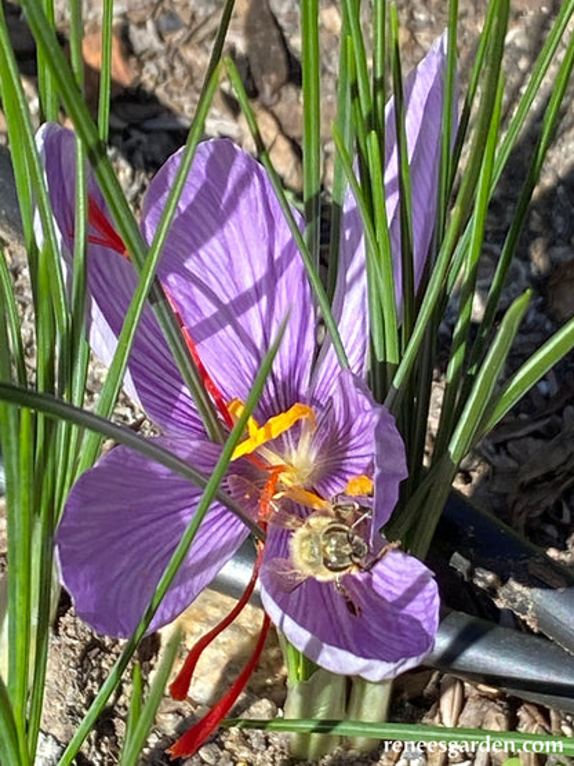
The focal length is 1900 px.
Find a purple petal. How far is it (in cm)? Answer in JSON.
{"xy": [115, 297], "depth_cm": 23.8}
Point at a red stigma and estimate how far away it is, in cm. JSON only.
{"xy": [233, 690], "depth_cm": 23.5}
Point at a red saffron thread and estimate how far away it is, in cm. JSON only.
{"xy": [191, 345], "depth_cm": 24.9}
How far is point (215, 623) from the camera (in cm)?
29.3
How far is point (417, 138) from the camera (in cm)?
24.2
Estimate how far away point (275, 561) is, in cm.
23.0
